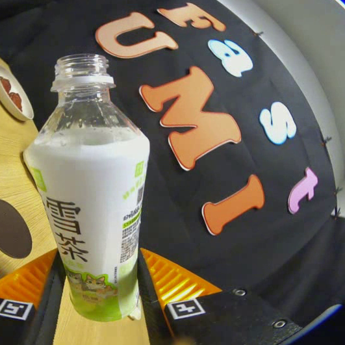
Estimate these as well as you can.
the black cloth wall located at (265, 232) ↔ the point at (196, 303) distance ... 89 cm.
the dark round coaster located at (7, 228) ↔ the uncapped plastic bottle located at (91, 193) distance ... 24 cm.
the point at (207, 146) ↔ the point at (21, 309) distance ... 73 cm.
